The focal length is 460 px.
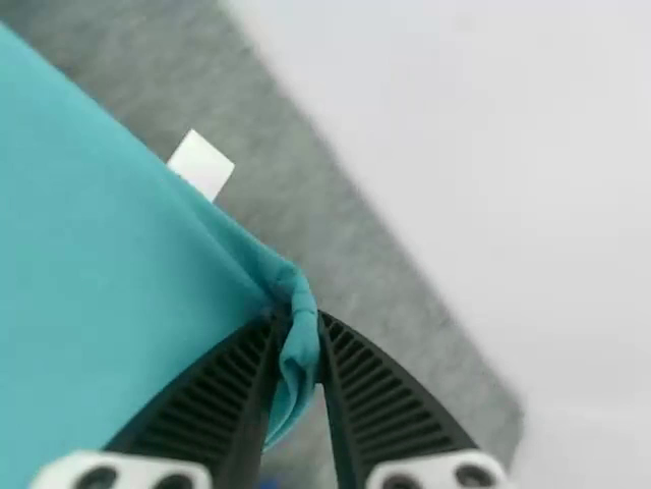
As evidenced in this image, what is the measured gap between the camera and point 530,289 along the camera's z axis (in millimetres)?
364

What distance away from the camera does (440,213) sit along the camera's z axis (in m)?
0.35

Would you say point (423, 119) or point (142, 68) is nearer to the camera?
point (142, 68)

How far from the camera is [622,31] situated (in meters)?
0.21

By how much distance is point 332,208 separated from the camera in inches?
13.72

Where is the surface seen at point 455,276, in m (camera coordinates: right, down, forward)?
(0.103, 0.027, 0.394)

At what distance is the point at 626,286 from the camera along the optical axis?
31.9 centimetres

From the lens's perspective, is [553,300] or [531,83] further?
[553,300]

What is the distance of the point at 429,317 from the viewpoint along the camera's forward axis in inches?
16.32

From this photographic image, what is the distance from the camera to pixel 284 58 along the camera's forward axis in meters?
0.31

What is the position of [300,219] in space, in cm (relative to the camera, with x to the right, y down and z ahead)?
(-2.5, -1.8, 32.7)

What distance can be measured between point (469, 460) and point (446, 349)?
14.34 inches

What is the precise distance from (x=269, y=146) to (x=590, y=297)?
259 mm

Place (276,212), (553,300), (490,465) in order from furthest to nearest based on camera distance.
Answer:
1. (553,300)
2. (276,212)
3. (490,465)

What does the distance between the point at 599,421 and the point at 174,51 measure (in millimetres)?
490

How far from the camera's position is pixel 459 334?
0.44 m

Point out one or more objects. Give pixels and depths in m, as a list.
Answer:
- small white label [199,163]: 0.275 m

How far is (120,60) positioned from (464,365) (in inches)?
14.80
